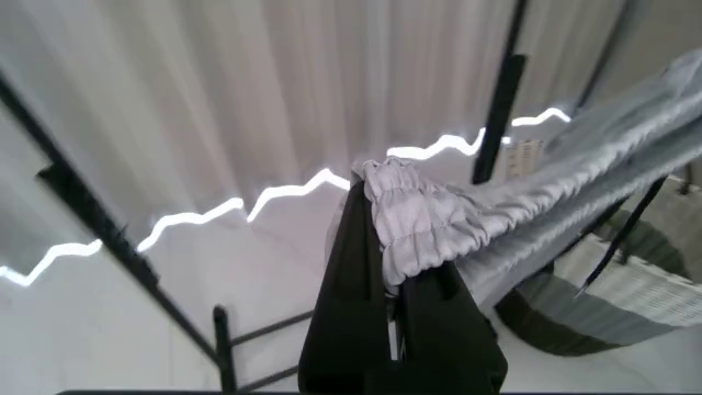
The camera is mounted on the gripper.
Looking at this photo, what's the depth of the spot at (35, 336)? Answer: 3.5 ft.
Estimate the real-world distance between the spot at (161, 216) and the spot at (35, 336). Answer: 1.7 ft.
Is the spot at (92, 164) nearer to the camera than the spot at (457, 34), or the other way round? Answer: The spot at (92, 164).
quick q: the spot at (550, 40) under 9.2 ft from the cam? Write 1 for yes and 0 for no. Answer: 1
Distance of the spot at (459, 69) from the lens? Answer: 4.5 ft.
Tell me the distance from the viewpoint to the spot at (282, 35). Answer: 3.5 ft.
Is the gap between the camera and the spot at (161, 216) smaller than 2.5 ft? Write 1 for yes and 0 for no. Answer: 0
